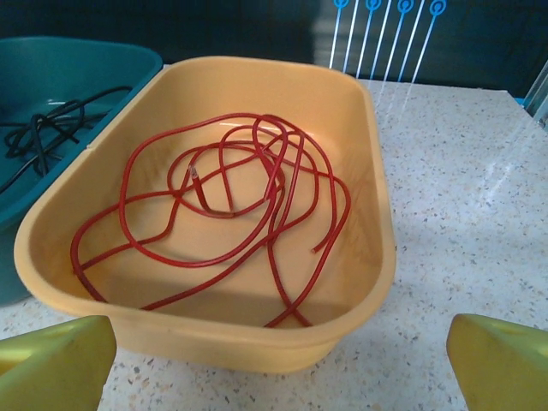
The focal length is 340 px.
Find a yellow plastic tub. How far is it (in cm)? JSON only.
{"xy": [214, 327], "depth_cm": 11.5}
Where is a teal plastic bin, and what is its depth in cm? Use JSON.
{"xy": [46, 72], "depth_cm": 31.3}
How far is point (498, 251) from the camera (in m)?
0.233
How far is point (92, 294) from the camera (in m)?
0.160
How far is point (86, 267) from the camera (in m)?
0.171
